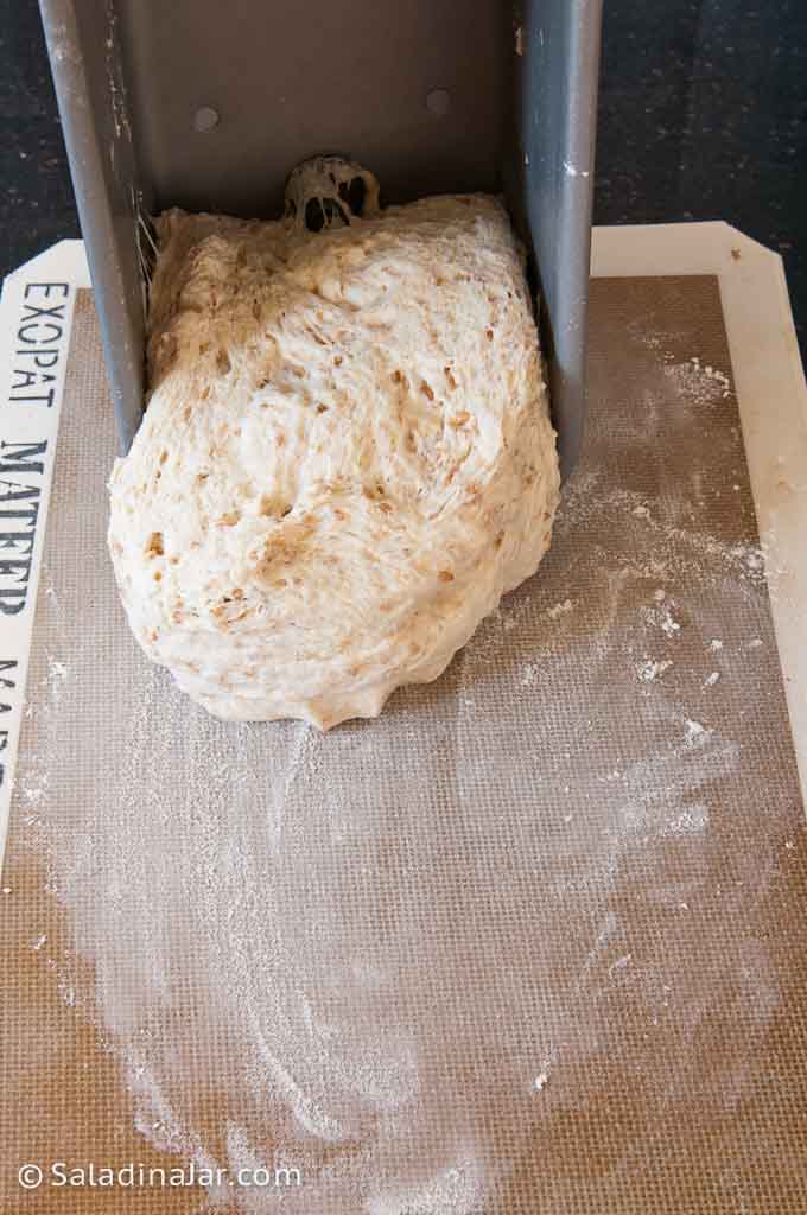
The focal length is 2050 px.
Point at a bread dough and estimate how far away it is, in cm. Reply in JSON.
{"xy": [332, 453], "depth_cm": 70.1}
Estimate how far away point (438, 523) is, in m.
0.70
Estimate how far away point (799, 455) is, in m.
0.82
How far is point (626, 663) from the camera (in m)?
0.77
